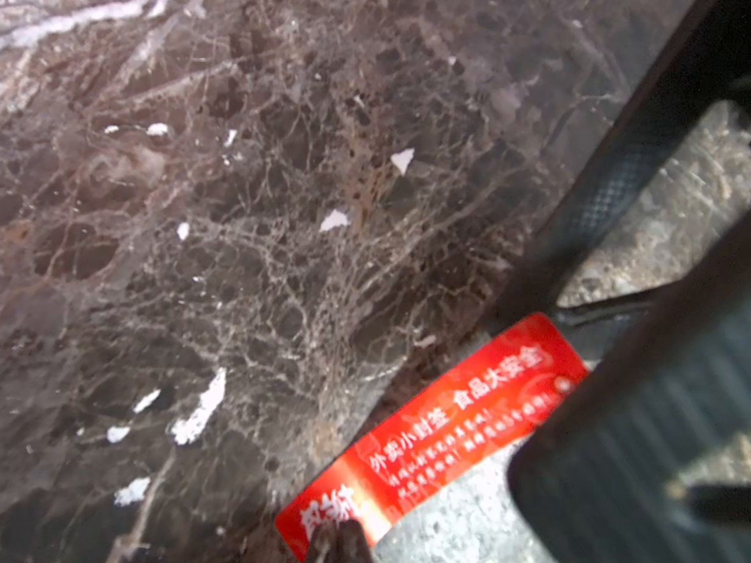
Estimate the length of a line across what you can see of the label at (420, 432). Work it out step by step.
Physical size ~ 2.0 cm
Opposite edges: (402, 407), (453, 480)
Size in pixels = sqrt((453 - 402)**2 + (480 - 407)**2) = 89 px
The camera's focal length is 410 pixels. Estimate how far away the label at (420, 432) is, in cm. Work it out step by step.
Depth = focal length * physical size / size in pixels = 410 * 2.0 / 89 = 9.2 cm
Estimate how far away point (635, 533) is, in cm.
4.3
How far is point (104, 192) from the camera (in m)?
0.11
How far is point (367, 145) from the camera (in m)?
0.12
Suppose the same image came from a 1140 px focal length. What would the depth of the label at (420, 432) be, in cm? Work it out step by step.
Depth = focal length * physical size / size in pixels = 1140 * 2.0 / 89 = 25.6 cm
